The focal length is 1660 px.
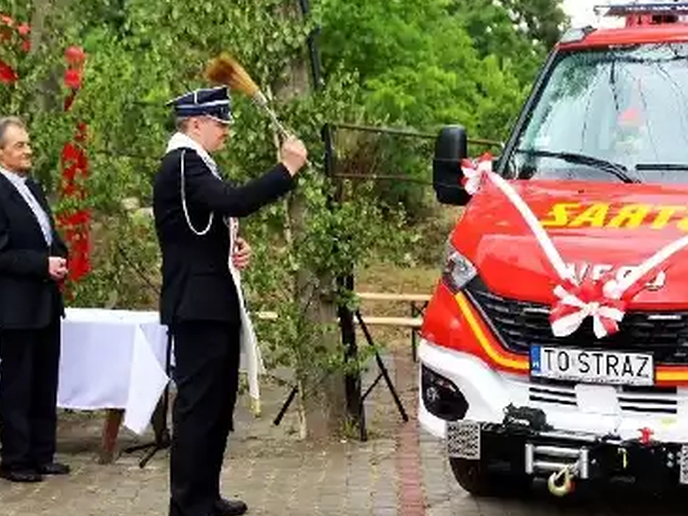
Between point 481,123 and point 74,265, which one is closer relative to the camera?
point 74,265

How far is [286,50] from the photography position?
9610mm

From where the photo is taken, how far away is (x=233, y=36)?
946 cm

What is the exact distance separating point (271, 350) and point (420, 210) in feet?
49.1

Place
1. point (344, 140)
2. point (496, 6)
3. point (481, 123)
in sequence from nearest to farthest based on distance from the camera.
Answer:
point (344, 140) < point (481, 123) < point (496, 6)

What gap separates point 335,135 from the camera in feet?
34.2

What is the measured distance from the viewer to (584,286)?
6.73m

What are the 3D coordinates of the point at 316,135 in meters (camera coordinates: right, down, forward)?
(-0.16, -0.71, 9.63)

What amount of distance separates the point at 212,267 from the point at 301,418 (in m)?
3.12

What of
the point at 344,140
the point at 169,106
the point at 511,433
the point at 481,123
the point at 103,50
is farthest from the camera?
the point at 481,123

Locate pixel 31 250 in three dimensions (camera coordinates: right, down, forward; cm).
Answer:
(-165, -4, 887)

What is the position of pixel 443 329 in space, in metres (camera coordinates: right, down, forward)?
(0.44, 0.32, 7.36)

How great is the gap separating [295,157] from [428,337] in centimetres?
109

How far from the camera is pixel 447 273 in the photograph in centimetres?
745

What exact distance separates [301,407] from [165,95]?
2.07 m

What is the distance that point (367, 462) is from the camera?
9529 mm

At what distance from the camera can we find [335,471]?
30.4 feet

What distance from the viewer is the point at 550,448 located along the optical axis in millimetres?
6900

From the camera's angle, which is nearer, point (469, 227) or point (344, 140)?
point (469, 227)

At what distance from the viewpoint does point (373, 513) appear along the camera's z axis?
26.6 feet

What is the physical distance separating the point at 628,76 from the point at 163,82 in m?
2.89

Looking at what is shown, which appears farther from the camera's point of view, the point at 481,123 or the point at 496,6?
the point at 496,6

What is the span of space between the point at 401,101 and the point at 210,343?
57.7 feet
